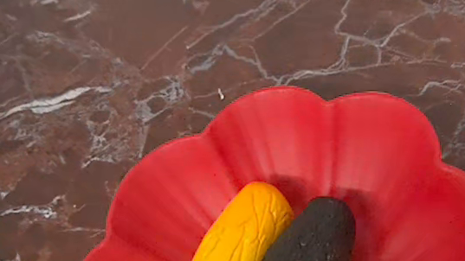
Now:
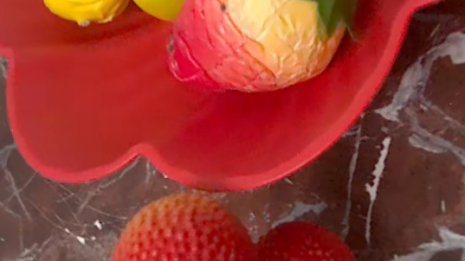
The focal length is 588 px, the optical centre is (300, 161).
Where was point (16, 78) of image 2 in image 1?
out of view
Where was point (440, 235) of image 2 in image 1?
out of view
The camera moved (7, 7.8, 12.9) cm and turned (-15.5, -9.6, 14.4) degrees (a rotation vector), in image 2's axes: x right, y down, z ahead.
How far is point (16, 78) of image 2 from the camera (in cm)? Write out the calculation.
Same point in image 1: out of view, so can't triangulate
Depth ≈ 21.9 cm
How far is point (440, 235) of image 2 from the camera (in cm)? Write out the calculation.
Same point in image 1: out of view, so can't triangulate
Depth ≈ 17.4 cm
